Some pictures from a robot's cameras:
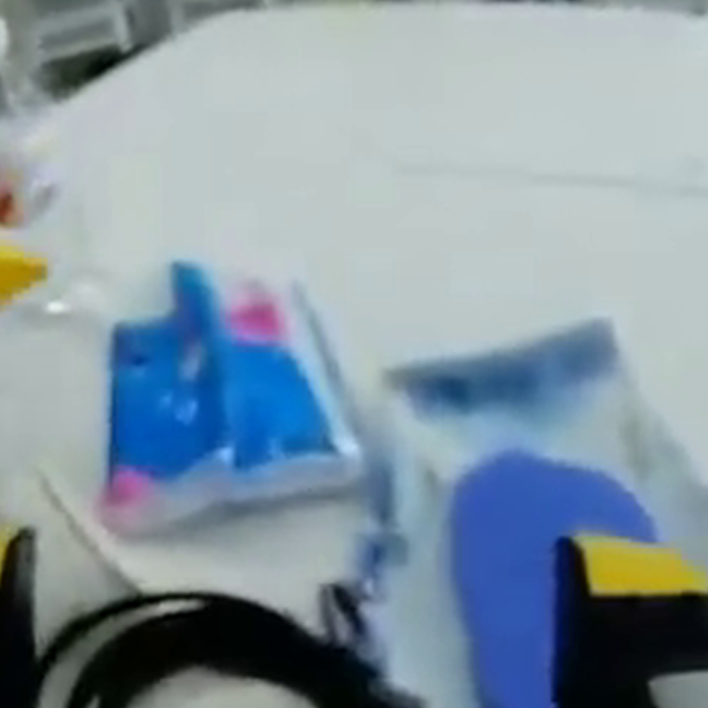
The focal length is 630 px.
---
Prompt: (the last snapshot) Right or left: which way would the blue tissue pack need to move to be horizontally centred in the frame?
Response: right

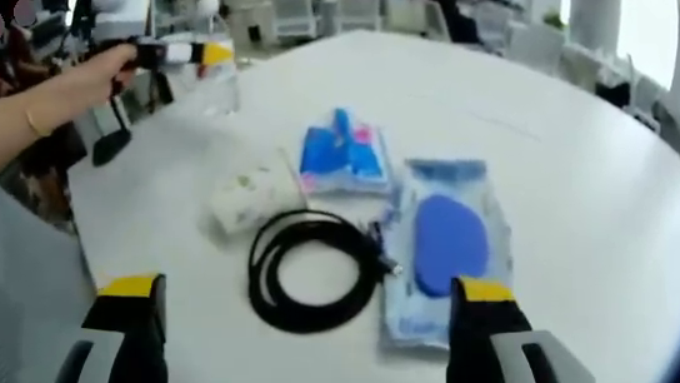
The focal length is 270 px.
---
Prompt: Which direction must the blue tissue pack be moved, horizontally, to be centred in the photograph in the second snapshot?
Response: left

